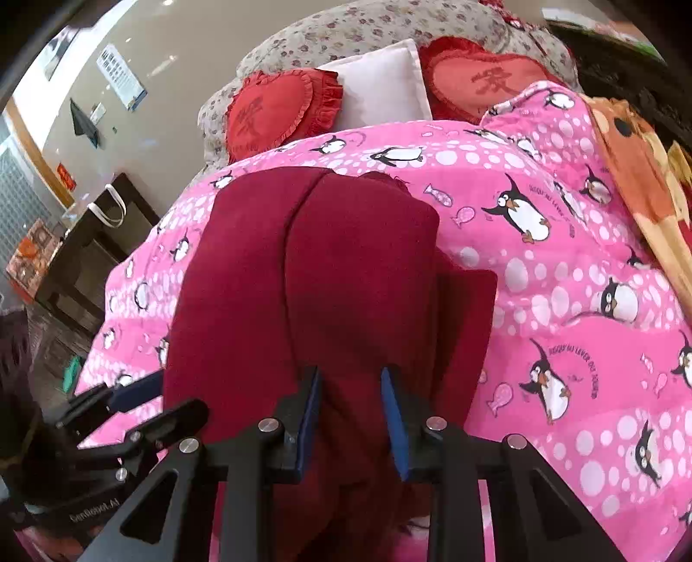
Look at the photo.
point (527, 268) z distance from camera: 15.8 centimetres
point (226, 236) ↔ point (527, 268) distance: 21.7 centimetres
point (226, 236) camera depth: 17.5 centimetres
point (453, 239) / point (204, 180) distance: 42.9 centimetres
